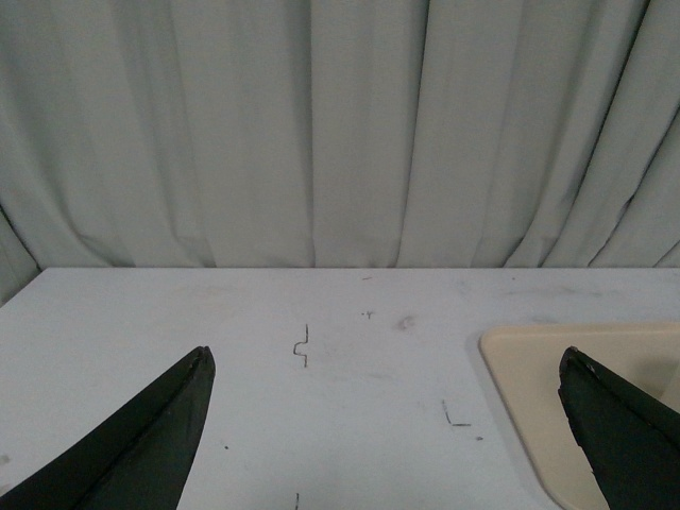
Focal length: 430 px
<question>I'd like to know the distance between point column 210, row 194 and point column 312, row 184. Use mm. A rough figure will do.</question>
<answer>130 millimeters</answer>
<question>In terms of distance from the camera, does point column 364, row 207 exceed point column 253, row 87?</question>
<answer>Yes</answer>
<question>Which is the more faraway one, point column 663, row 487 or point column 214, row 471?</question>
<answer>Point column 214, row 471</answer>
